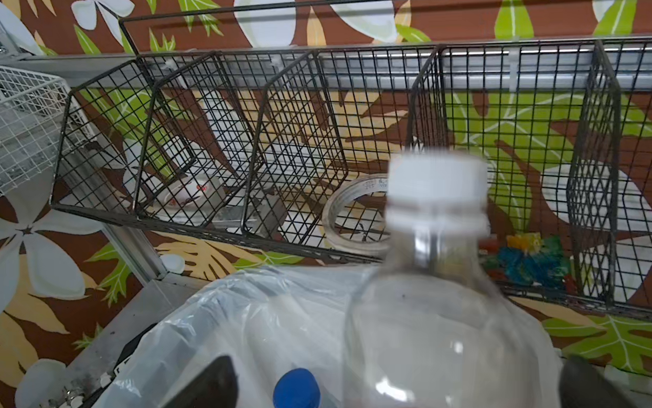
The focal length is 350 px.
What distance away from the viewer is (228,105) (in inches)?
17.49

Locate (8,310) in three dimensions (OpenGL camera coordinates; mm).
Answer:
(-453, -141, -632)

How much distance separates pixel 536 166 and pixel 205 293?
0.302 metres

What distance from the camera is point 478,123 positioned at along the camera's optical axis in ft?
1.026

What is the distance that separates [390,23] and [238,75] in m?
0.160

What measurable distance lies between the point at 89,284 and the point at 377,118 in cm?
62.2

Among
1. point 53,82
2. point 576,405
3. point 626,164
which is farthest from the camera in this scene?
point 53,82

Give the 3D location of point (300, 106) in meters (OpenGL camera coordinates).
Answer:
(-0.025, 0.102, -0.398)

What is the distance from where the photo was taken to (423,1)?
26.8 cm

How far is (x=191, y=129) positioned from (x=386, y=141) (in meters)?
0.275

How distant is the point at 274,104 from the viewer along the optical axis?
1.354 feet

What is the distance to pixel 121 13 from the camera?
430 millimetres

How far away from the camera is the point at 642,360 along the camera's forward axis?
39.3cm

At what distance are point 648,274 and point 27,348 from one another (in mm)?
867

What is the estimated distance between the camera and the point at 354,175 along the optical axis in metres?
0.427

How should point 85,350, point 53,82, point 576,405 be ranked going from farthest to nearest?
point 85,350
point 53,82
point 576,405

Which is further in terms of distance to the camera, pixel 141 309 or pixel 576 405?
pixel 141 309

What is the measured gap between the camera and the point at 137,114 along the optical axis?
21.02 inches

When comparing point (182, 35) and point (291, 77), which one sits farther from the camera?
point (182, 35)

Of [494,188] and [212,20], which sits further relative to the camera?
[212,20]

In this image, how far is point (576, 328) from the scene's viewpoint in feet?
1.346

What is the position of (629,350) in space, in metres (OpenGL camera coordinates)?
(0.381, -0.173, -0.394)

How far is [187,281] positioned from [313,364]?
52.2 centimetres
